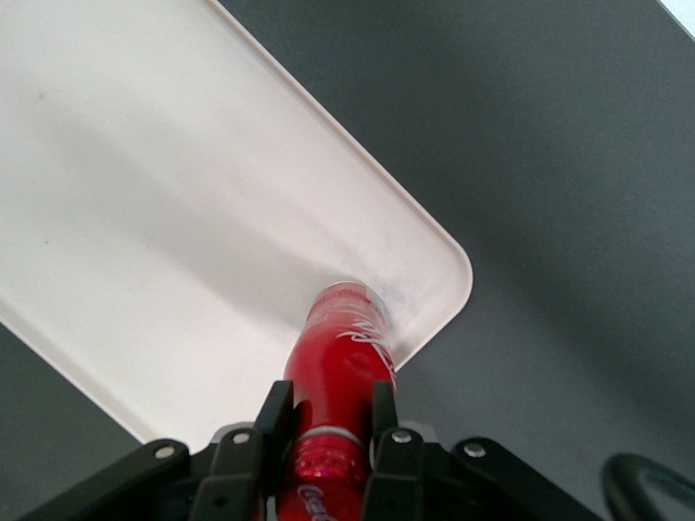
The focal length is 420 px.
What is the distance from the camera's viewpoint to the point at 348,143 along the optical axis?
0.289 m

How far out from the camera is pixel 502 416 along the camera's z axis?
322 millimetres

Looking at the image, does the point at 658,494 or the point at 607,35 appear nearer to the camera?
the point at 607,35

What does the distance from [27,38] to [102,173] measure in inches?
3.82

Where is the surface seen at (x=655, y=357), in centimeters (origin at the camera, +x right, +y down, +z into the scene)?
(23.1, 7.4, 31.6)

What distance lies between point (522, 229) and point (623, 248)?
0.252ft

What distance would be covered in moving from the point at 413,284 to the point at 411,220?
0.046 m

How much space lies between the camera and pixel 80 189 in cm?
29.1

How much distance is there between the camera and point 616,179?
29.5 cm

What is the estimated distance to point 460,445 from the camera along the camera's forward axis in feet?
0.342

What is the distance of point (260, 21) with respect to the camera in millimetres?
276

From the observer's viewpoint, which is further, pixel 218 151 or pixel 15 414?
pixel 15 414

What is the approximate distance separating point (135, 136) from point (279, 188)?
0.105 metres

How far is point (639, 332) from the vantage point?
31.3 cm

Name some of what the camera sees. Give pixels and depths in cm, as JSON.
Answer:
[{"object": "cream-white tray", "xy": [164, 217], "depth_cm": 29.5}, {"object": "coke bottle", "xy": [340, 358], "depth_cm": 16.6}]

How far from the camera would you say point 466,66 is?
0.282 meters

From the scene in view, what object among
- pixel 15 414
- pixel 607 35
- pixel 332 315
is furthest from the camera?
pixel 15 414

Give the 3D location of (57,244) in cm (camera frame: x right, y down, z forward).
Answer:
(-21.2, -1.1, 29.7)
